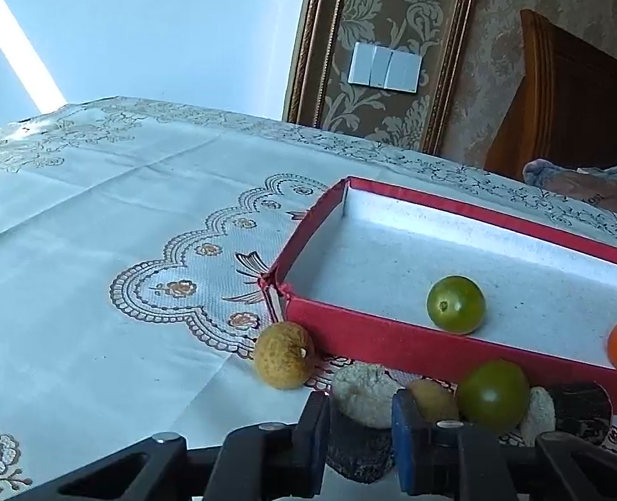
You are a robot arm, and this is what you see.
the spot at column 131, row 65 depth: 83 cm
Euclidean the spot at column 94, row 472–the spot at column 103, row 72: 90 cm
wooden headboard position in the image: column 590, row 102
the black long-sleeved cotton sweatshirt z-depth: not visible
